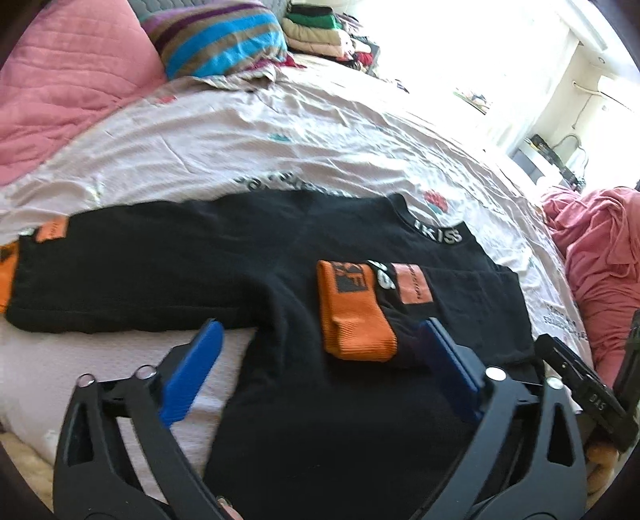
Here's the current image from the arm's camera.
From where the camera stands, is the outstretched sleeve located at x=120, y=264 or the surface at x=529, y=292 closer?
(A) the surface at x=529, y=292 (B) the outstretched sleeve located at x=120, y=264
B
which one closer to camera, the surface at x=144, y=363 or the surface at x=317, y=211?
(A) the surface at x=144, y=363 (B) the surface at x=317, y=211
A
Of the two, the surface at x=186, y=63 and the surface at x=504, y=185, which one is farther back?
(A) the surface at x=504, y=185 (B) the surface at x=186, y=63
A
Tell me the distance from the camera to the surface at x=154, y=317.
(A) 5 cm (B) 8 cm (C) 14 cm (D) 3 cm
C
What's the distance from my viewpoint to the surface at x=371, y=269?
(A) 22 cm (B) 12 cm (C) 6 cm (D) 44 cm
A
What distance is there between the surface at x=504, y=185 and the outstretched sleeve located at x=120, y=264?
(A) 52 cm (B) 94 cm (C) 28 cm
B
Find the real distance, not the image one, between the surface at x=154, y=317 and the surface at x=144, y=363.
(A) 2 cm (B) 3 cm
B
